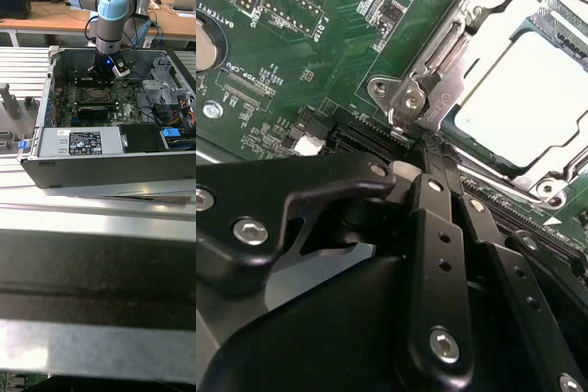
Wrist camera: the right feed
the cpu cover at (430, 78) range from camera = 136 mm.
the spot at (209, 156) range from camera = 164 mm.
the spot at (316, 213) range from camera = 95 mm.
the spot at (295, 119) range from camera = 157 mm.
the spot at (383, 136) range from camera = 157 mm.
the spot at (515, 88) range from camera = 133 mm.
